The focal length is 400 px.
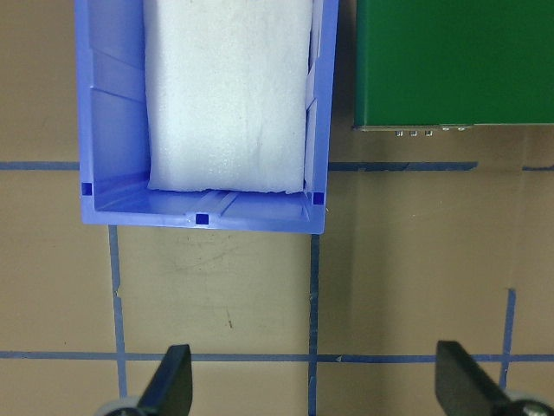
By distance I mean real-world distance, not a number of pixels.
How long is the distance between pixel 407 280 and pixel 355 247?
0.075 metres

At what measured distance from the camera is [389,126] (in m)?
0.383

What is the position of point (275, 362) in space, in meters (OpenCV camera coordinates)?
(-0.005, 0.191, 0.502)

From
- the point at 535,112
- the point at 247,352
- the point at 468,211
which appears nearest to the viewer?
the point at 535,112

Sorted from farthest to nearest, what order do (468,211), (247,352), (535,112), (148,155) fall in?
1. (247,352)
2. (468,211)
3. (148,155)
4. (535,112)

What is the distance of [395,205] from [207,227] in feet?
0.784

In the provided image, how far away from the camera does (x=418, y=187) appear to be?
464 mm

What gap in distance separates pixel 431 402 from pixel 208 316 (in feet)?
0.994

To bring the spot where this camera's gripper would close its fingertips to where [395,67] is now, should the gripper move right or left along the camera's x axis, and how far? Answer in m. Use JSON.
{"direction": "right", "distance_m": 0.095}

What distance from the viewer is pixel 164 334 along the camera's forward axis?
0.497m

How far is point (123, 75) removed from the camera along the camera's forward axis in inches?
14.59

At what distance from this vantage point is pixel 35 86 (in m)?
0.449

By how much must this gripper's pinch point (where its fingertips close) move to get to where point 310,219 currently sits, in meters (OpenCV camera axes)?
(0.013, -0.049, 0.172)

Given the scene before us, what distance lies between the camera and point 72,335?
499mm

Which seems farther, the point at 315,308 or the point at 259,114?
the point at 315,308

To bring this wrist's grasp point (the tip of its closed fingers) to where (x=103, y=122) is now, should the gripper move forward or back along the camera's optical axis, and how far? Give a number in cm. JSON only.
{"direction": "forward", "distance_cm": 17.9}

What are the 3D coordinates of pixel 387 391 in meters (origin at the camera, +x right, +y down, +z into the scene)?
(0.136, 0.229, 0.507)

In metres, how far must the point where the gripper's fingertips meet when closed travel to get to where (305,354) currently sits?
0.362

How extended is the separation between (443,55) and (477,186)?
16.7 centimetres

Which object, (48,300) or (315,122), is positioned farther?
(48,300)

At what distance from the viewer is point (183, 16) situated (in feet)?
1.326

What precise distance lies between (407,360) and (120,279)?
1.201 ft

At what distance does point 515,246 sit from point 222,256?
347 mm

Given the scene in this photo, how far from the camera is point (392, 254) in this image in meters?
0.477

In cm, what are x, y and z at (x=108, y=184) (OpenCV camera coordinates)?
(-15.0, -2.2, 35.3)

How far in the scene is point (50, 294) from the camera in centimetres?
49.0

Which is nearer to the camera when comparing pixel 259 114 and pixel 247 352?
pixel 259 114
